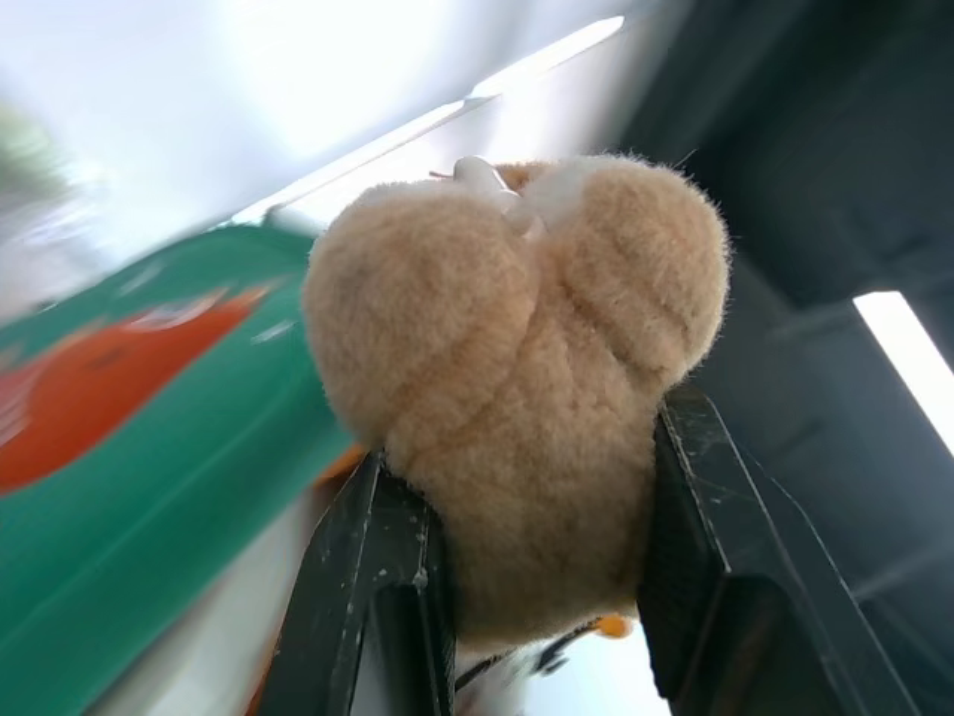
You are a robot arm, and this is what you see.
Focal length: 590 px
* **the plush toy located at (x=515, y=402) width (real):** 48 mm
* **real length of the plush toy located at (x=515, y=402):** 76 mm
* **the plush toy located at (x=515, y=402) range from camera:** 68 mm
